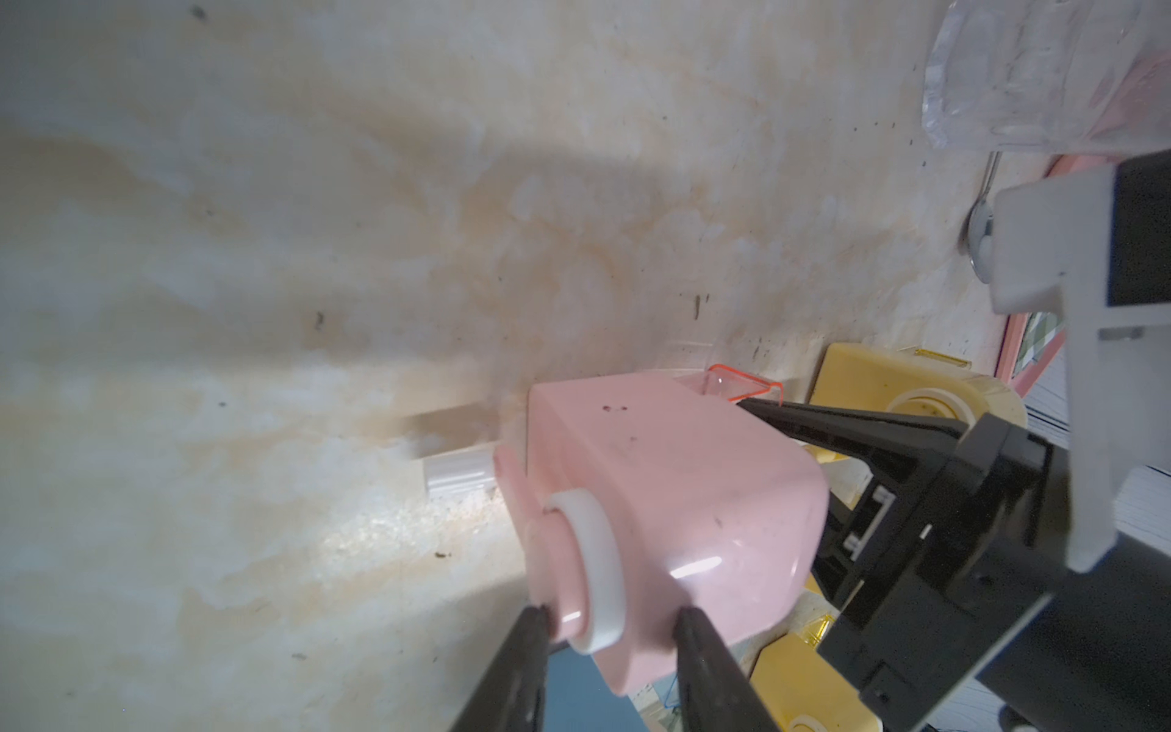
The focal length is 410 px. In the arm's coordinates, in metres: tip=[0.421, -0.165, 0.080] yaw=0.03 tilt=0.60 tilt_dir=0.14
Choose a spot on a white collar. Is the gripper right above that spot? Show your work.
White collar: at (589, 571)
Spot straight below the gripper: (594, 610)
Offset right in the image ≈ -0.003 m
Offset up in the image ≈ 0.016 m
Image right, in the arm's axes = (cos(yaw), sin(yaw)) = (cos(0.03), sin(0.03)) = (1.000, 0.030)
Image up, in the arm's axes = (-sin(yaw), cos(yaw)) = (-0.030, 1.000)
Move = offset right · image right + offset up · image up = -0.003 · (1.000, 0.030) + 0.016 · (-0.030, 1.000) = (-0.003, 0.016) m
Target = tip + move = (0.421, -0.165) + (-0.003, 0.016) = (0.418, -0.149) m
Distance to move = √((-0.003)² + 0.016²) = 0.016 m
Lined up (within 0.02 m)? 0.016 < 0.02, so yes
